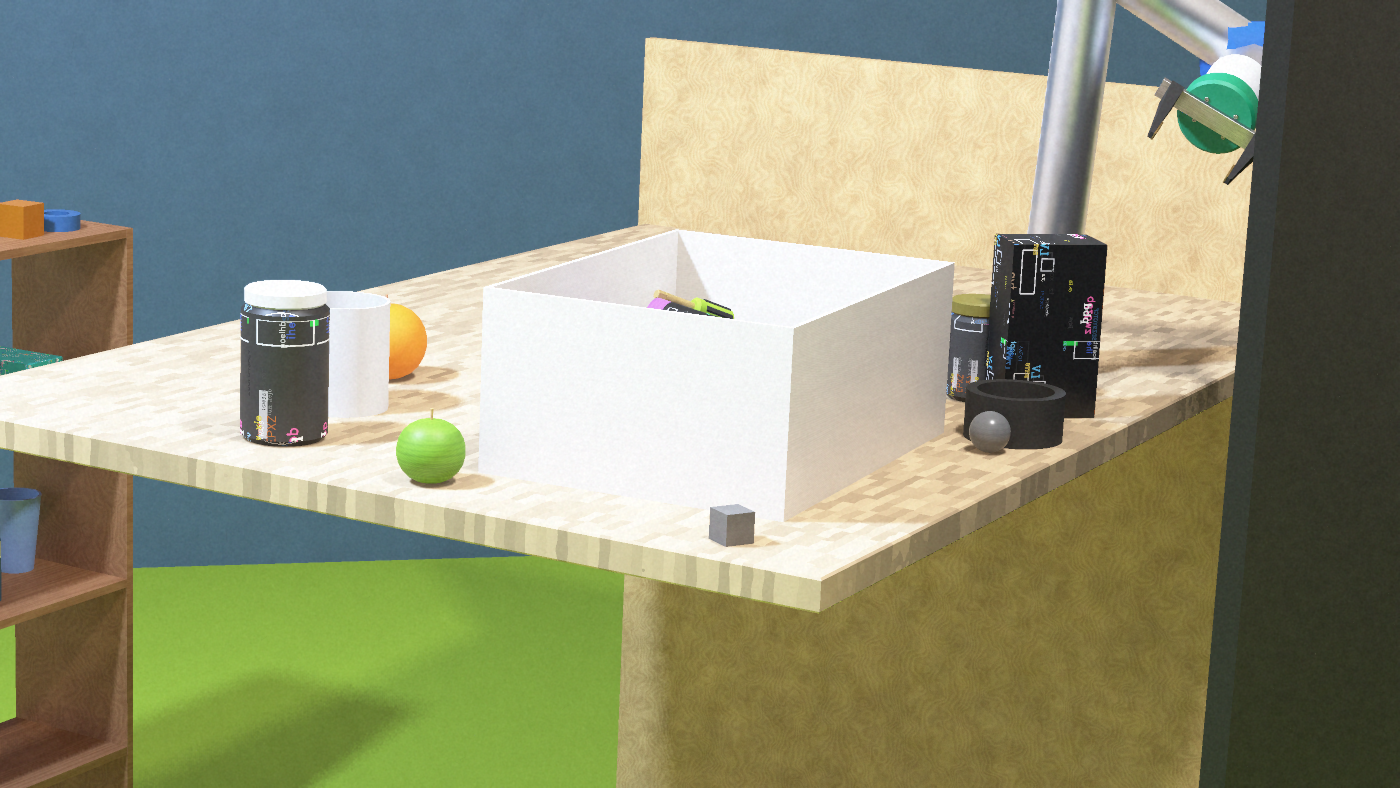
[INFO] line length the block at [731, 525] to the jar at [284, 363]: 0.49 m
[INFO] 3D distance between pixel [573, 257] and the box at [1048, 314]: 0.98 m
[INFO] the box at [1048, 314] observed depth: 2.84 m
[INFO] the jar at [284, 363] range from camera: 2.59 m
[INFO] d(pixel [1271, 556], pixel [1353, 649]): 0.30 m
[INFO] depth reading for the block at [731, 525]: 2.34 m
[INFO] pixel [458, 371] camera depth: 2.96 m
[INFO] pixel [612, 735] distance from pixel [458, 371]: 1.68 m
